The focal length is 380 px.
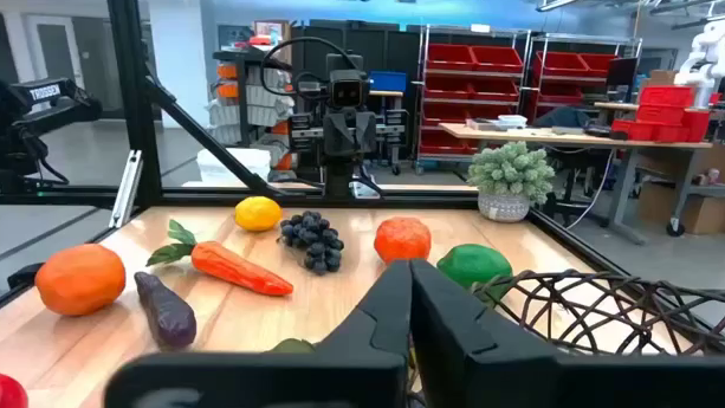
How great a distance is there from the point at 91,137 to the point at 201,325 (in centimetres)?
598.8

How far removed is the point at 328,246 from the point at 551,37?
496.3cm

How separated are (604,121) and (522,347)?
12.534 ft

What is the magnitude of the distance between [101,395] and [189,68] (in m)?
5.870

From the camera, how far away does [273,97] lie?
2602mm

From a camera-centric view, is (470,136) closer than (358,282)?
No

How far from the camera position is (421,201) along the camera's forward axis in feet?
2.515

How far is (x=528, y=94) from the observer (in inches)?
176.69

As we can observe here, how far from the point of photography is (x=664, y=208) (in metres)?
3.080

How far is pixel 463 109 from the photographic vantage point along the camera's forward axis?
172.83 inches

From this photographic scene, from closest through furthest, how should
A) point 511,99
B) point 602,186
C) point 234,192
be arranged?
point 234,192 < point 602,186 < point 511,99

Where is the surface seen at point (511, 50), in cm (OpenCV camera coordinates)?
(168.1, -173.3, 427.2)

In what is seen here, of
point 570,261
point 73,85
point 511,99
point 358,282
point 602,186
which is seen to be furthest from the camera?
point 511,99

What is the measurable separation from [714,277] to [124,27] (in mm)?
3158

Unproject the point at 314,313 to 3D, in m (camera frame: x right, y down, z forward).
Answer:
(-0.052, 0.119, 0.415)

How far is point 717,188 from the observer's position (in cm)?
286.4

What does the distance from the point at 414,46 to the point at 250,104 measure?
2.543 m

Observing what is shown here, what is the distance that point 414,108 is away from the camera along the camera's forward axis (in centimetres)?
441.9

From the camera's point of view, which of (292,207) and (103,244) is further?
(292,207)

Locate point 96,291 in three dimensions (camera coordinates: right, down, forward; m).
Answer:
(-0.266, 0.088, 0.382)

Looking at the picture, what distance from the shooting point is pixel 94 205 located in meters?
0.726

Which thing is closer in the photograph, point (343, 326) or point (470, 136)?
point (343, 326)

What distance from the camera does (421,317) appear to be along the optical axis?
0.085 m
